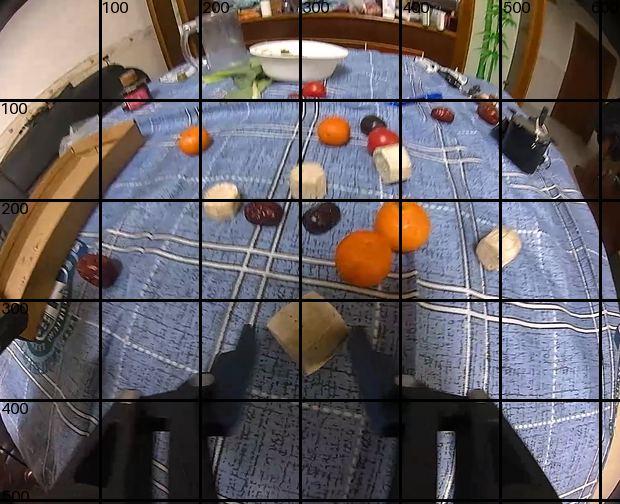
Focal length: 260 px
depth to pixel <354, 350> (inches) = 3.8
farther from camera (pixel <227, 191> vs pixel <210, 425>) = pixel <227, 191>
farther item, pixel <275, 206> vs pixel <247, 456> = pixel <275, 206>
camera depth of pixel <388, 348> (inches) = 5.0
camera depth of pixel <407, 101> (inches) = 11.1
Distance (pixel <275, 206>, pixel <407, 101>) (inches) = 10.1
